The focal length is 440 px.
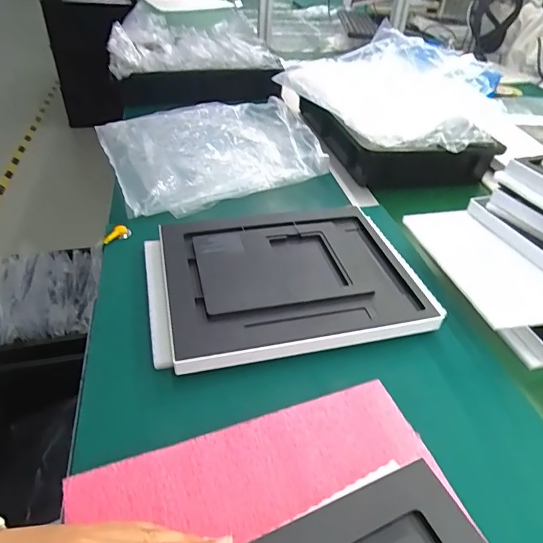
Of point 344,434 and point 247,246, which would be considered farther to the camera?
point 247,246

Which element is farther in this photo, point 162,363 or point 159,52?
point 159,52

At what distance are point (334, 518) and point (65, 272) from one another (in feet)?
3.950

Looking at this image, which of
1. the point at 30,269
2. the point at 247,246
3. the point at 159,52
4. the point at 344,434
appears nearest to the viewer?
the point at 344,434

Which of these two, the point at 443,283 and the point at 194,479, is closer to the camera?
the point at 194,479

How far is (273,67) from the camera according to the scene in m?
1.043

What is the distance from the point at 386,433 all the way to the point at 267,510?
124mm

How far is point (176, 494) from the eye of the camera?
342mm

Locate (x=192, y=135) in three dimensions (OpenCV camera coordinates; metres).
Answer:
(-0.154, -0.266, 0.858)

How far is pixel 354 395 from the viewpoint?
417mm

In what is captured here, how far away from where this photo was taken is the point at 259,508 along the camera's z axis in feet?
1.106

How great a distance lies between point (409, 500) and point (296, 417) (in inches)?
4.70

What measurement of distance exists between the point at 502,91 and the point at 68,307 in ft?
4.343

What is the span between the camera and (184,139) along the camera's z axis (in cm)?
84.9

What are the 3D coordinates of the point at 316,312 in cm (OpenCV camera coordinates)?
(5.2, 4.7, 50.5)

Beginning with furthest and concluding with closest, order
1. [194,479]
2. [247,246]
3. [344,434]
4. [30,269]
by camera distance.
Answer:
1. [30,269]
2. [247,246]
3. [344,434]
4. [194,479]

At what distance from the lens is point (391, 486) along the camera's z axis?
1.043 feet

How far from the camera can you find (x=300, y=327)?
0.497m

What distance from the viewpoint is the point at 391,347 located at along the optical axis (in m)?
0.493

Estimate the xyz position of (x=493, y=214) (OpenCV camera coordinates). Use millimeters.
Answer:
(297, -76, 585)

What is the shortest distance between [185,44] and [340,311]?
0.884 metres

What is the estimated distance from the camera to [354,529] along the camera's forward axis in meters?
0.296

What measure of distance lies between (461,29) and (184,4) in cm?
123.7
